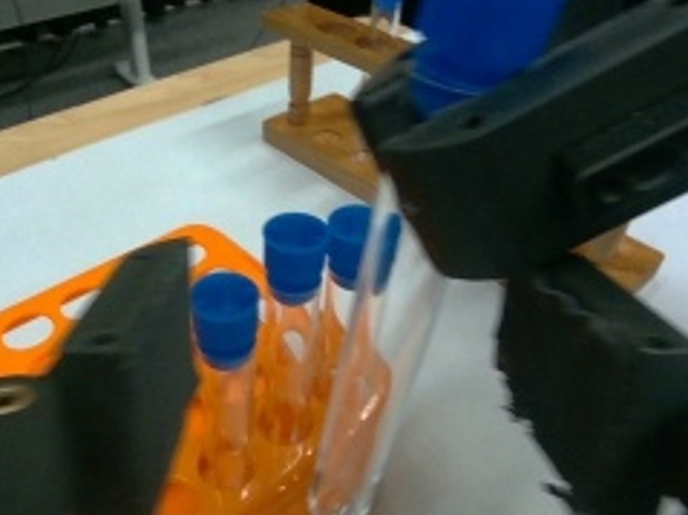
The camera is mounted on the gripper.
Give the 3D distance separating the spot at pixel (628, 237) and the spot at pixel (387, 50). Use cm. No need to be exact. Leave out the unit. 16
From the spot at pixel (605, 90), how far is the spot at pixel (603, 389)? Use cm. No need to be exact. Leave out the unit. 3
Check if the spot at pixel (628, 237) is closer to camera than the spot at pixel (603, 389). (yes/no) No
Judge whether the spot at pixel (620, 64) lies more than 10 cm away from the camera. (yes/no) No
